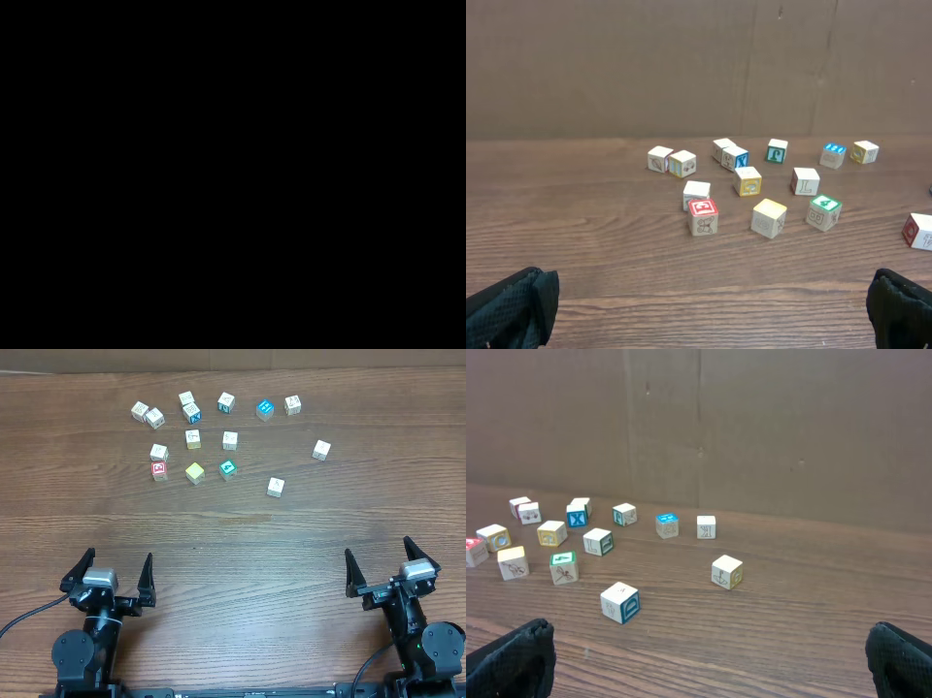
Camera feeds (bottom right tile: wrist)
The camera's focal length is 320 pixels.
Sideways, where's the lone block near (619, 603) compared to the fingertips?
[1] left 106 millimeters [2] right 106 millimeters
1
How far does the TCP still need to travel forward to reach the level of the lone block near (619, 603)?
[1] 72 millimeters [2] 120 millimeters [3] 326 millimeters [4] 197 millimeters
4
